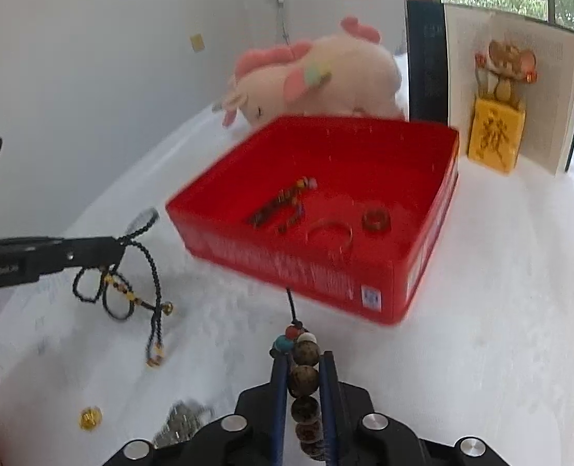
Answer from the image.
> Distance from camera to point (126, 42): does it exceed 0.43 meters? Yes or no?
Yes.
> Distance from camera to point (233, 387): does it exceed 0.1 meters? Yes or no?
Yes.
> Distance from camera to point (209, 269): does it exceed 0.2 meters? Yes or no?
Yes.
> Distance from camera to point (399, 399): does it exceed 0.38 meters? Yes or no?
No.
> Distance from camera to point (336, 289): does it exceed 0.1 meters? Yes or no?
Yes.
